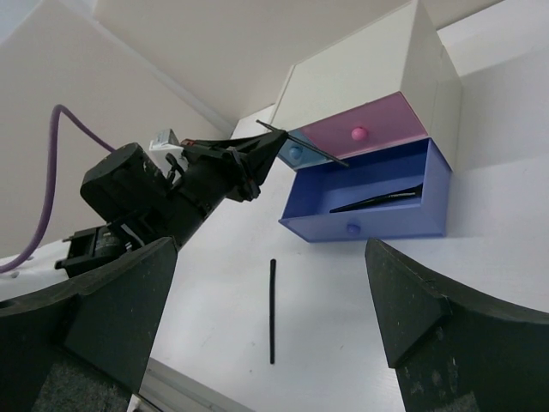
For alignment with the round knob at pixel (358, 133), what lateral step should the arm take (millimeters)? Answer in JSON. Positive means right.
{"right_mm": 100}
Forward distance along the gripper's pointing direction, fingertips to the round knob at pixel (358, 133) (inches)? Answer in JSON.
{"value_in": 10.1}
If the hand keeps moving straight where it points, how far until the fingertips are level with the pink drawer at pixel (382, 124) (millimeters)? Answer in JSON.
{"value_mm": 252}
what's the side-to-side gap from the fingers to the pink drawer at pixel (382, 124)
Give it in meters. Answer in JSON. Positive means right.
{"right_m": 0.124}
